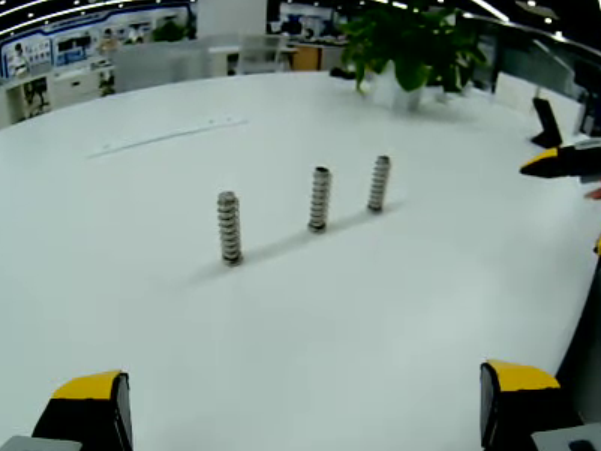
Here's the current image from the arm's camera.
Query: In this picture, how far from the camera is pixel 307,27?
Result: 5.5 meters
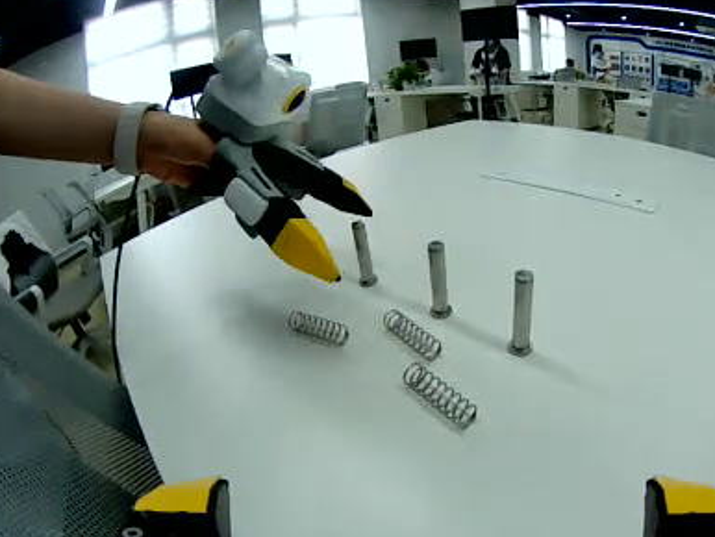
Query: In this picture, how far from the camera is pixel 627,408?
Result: 0.2 meters
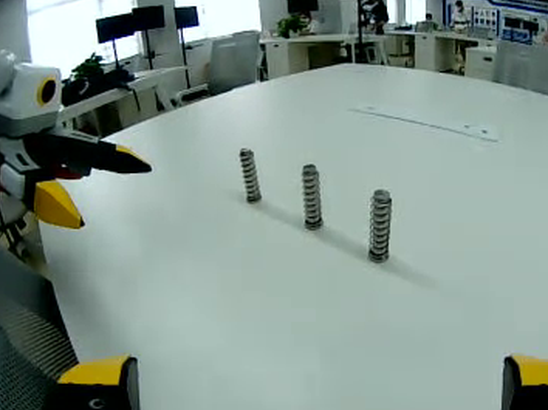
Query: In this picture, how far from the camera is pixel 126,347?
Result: 0.2 meters
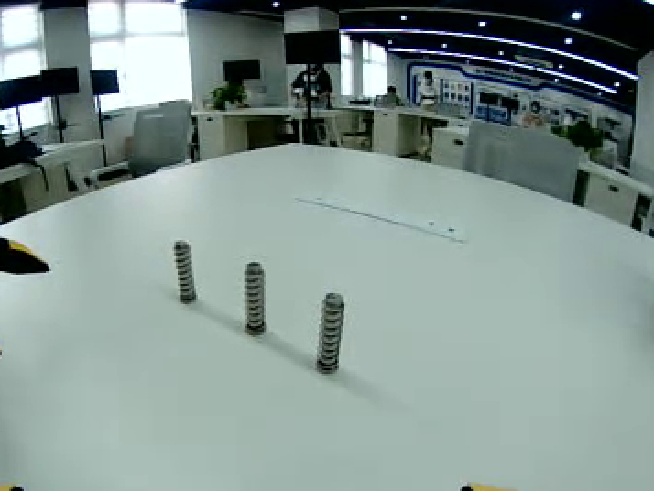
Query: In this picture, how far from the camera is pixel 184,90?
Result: 5.2 meters
